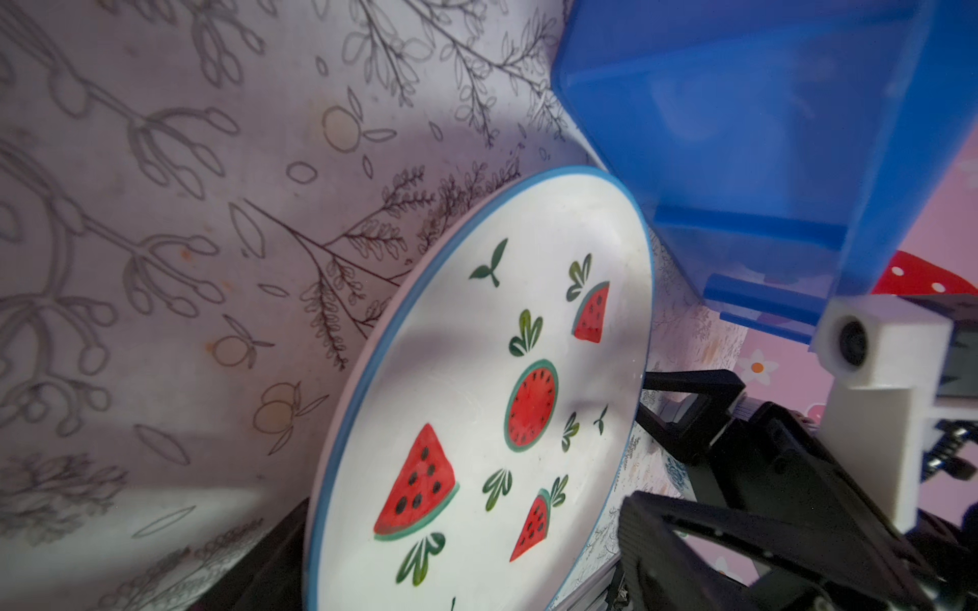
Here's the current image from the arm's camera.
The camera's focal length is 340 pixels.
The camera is 9.0cm above the table.
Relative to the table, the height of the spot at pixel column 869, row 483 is 12.2cm.
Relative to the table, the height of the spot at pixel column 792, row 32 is 6.9cm.
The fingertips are 3.9cm off the table.
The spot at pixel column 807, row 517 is 10.8cm above the table.
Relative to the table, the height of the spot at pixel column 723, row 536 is 8.6cm.
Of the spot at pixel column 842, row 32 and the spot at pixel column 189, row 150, the spot at pixel column 842, row 32 is higher.
